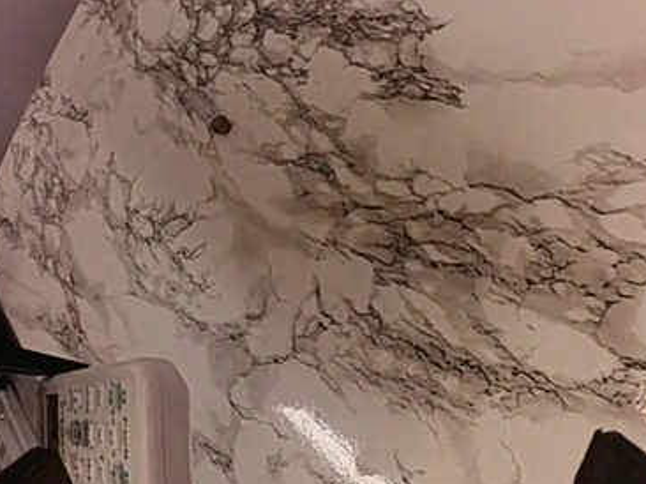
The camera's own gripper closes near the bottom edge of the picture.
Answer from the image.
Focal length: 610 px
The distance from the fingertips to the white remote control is 10 centimetres.
